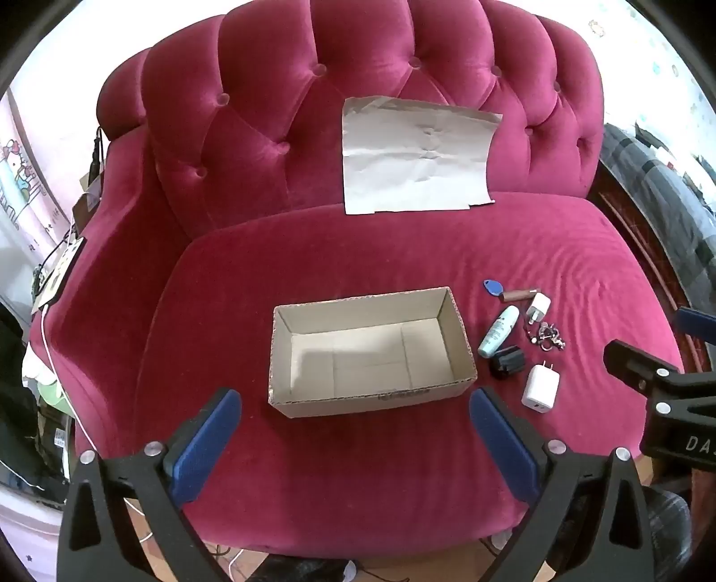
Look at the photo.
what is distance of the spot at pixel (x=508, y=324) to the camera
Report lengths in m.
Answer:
The depth is 0.332 m.
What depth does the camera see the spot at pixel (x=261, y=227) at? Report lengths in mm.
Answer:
I'd say 522 mm.
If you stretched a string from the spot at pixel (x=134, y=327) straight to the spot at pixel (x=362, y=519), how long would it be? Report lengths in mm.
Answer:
They're about 468 mm apart.
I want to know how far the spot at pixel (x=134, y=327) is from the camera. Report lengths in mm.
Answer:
Roughly 375 mm.
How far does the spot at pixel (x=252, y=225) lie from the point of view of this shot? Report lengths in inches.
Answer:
20.9 in.
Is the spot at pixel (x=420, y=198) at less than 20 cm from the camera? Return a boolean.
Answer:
False
